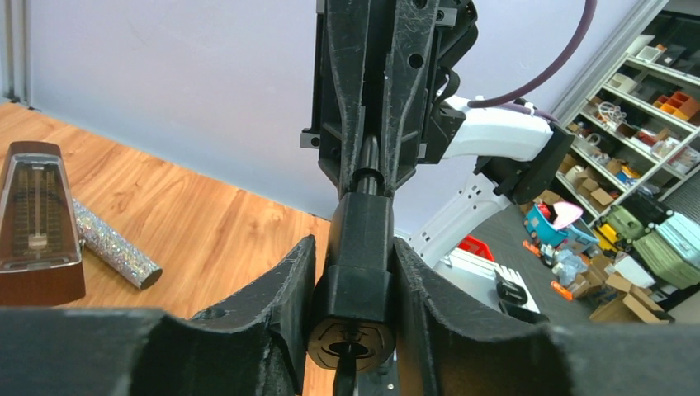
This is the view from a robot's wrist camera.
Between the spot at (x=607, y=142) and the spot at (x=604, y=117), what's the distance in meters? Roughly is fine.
0.30 metres
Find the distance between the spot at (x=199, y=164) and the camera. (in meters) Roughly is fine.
0.83 metres
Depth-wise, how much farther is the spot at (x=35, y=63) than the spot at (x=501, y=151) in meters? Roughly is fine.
0.25 metres
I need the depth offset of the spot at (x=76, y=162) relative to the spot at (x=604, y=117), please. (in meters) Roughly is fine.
-3.59 metres
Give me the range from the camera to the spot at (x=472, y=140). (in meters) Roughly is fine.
0.39 metres
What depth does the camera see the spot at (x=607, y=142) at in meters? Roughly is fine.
4.25 metres
